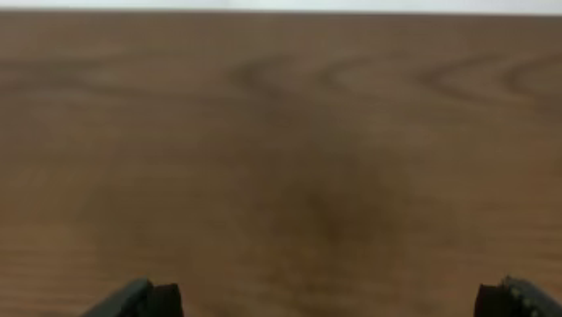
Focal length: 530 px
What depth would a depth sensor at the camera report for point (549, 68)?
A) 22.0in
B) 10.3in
A
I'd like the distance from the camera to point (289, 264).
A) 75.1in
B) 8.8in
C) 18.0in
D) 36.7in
C
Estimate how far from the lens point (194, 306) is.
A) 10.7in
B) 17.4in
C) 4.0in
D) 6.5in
B
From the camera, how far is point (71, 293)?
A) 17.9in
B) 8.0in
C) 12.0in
A
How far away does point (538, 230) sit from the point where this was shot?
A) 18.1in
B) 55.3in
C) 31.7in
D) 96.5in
A
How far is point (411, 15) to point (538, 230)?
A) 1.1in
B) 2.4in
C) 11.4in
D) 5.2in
C
